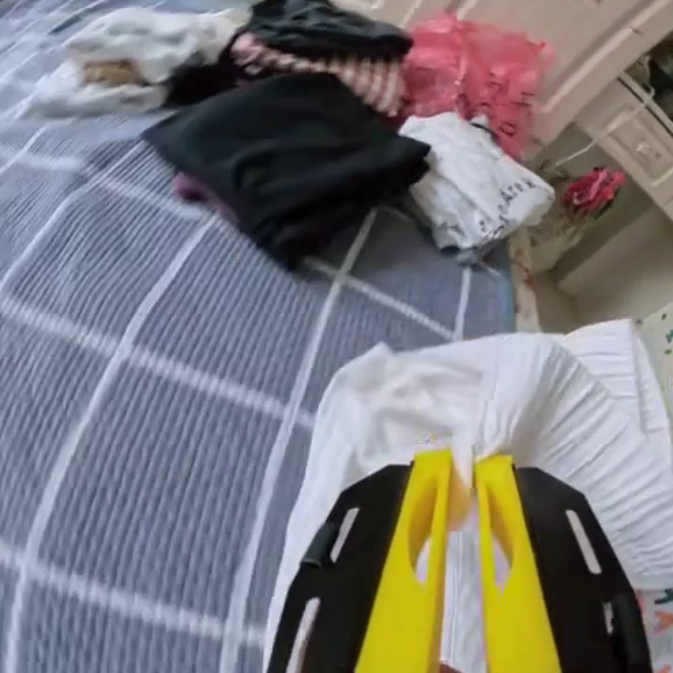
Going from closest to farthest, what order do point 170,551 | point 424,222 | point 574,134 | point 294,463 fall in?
point 170,551 < point 294,463 < point 424,222 < point 574,134

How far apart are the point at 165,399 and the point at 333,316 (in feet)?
0.577

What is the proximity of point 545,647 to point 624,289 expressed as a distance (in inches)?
82.30

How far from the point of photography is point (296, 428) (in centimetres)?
30.5

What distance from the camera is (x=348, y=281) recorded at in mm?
432

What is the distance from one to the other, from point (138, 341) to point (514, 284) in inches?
21.17

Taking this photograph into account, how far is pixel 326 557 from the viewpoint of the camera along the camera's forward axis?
0.078 m

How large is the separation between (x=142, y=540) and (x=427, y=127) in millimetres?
626

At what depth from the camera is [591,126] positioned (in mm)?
869

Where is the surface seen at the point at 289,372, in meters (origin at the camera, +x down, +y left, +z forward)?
(0.029, 0.040, 0.336)

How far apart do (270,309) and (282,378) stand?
2.89 inches

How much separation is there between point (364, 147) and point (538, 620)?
509 millimetres

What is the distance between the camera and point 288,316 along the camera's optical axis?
373 millimetres

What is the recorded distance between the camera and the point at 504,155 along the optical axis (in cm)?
60.0

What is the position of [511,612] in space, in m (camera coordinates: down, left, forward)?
(0.052, -0.031, 0.054)

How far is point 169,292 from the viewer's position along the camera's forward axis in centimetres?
34.5

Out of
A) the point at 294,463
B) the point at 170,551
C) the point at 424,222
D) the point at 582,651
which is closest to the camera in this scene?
the point at 582,651

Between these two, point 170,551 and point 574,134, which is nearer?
point 170,551

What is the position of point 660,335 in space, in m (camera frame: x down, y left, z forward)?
(-0.100, -1.353, 1.274)

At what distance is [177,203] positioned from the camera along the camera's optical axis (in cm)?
40.9

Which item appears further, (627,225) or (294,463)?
(627,225)

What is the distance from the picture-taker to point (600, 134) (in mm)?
875

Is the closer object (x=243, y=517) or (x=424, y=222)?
(x=243, y=517)
